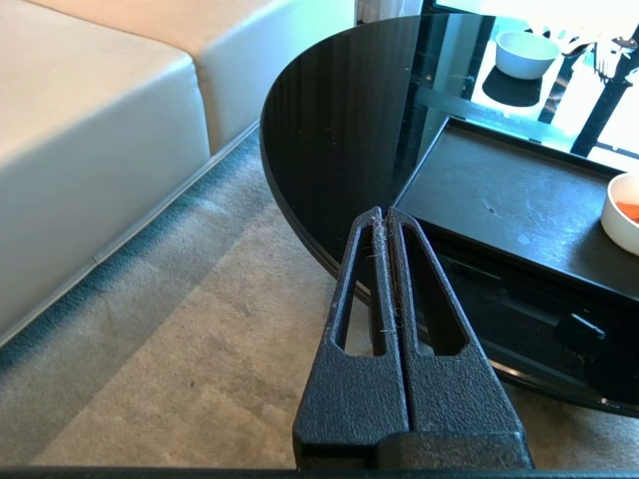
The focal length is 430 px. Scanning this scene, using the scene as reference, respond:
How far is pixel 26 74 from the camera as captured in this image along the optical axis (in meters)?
0.79

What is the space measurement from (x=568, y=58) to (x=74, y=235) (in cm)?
102.6

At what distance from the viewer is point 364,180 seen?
0.57 meters

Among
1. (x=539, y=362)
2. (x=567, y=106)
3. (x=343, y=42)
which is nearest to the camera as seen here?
(x=539, y=362)

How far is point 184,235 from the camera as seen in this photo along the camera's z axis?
43.65 inches

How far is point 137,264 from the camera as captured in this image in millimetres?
1045

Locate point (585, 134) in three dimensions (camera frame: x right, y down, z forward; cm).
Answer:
(43.4, -17.2, 68.2)

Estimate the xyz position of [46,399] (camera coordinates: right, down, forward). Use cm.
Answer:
(-50.2, 29.6, 82.3)

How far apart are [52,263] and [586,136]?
36.41 inches

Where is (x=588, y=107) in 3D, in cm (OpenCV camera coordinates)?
(47.7, -23.5, 74.2)

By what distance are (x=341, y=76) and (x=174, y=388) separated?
2.152 ft

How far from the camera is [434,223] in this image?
1.618 feet

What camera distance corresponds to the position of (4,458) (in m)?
0.76

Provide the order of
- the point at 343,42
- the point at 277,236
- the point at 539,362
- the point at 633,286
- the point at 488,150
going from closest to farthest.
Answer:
the point at 539,362 → the point at 633,286 → the point at 488,150 → the point at 343,42 → the point at 277,236

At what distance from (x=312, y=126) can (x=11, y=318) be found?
592mm

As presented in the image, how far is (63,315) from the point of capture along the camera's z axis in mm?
948

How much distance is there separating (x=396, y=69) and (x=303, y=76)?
6.89 inches

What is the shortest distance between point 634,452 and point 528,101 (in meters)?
0.67

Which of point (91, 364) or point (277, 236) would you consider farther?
point (277, 236)

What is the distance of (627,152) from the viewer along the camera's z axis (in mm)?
652

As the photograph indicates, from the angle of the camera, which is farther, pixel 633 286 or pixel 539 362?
pixel 633 286

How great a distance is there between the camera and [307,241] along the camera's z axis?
49.8 cm
